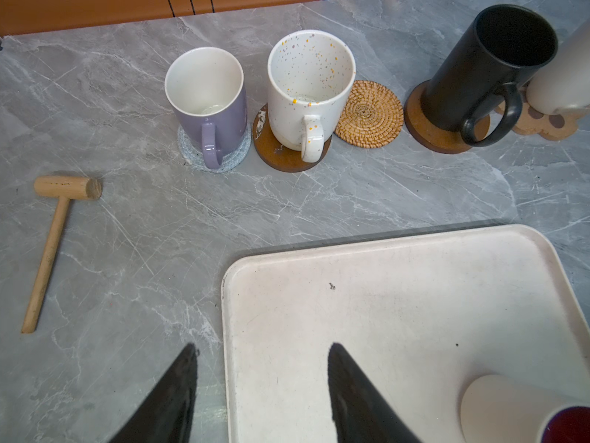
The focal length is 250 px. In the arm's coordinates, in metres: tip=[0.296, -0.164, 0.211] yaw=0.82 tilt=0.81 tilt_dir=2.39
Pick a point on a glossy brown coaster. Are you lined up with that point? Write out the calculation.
Glossy brown coaster: at (445, 142)
Going straight down, the gripper lands at: (265, 327)
Offset right in the picture ≈ 0.242 m
Offset up in the picture ≈ 0.213 m
Picture right, in the arm's axes = (cos(yaw), sin(yaw)) = (cos(0.82), sin(0.82)) = (0.682, 0.731)
Picture up, in the arm's axes = (-sin(yaw), cos(yaw)) = (-0.731, 0.682)
Move = offset right · picture right + offset up · picture up = 0.242 · (0.682, 0.731) + 0.213 · (-0.731, 0.682) = (0.009, 0.322) m
Goal = tip + move = (0.296, -0.164) + (0.009, 0.322) = (0.305, 0.158) m
Distance to move = √(0.009² + 0.322²) = 0.322 m
Lined up (within 0.02 m)? 0.322 ≥ 0.02, so no
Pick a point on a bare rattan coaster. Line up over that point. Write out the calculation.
Bare rattan coaster: at (369, 126)
Going straight down, the gripper lands at: (265, 327)
Offset right in the picture ≈ 0.147 m
Offset up in the picture ≈ 0.243 m
Picture right, in the arm's axes = (cos(yaw), sin(yaw)) = (cos(0.82), sin(0.82)) = (0.682, 0.731)
Picture up, in the arm's axes = (-sin(yaw), cos(yaw)) = (-0.731, 0.682)
Move = offset right · picture right + offset up · picture up = 0.147 · (0.682, 0.731) + 0.243 · (-0.731, 0.682) = (-0.077, 0.273) m
Goal = tip + move = (0.296, -0.164) + (-0.077, 0.273) = (0.219, 0.109) m
Distance to move = √((-0.077)² + 0.273²) = 0.284 m
Lined up before moving (within 0.02 m)? 0.284 ≥ 0.02, so no
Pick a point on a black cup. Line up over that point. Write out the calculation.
Black cup: at (506, 45)
Going straight down, the gripper lands at: (265, 327)
Offset right in the picture ≈ 0.281 m
Offset up in the picture ≈ 0.284 m
Picture right, in the arm's axes = (cos(yaw), sin(yaw)) = (cos(0.82), sin(0.82)) = (0.682, 0.731)
Picture up, in the arm's axes = (-sin(yaw), cos(yaw)) = (-0.731, 0.682)
Move = offset right · picture right + offset up · picture up = 0.281 · (0.682, 0.731) + 0.284 · (-0.731, 0.682) = (-0.016, 0.399) m
Goal = tip + move = (0.296, -0.164) + (-0.016, 0.399) = (0.280, 0.235) m
Distance to move = √((-0.016)² + 0.399²) = 0.399 m
Lined up before moving (within 0.02 m)? 0.399 ≥ 0.02, so no
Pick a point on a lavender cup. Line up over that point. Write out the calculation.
Lavender cup: at (204, 88)
Going straight down, the gripper lands at: (265, 327)
Offset right in the picture ≈ -0.077 m
Offset up in the picture ≈ 0.272 m
Picture right, in the arm's axes = (cos(yaw), sin(yaw)) = (cos(0.82), sin(0.82)) = (0.682, 0.731)
Picture up, in the arm's axes = (-sin(yaw), cos(yaw)) = (-0.731, 0.682)
Move = offset right · picture right + offset up · picture up = -0.077 · (0.682, 0.731) + 0.272 · (-0.731, 0.682) = (-0.251, 0.129) m
Goal = tip + move = (0.296, -0.164) + (-0.251, 0.129) = (0.045, -0.035) m
Distance to move = √((-0.251)² + 0.129²) = 0.282 m
Lined up before moving (within 0.02 m)? 0.282 ≥ 0.02, so no
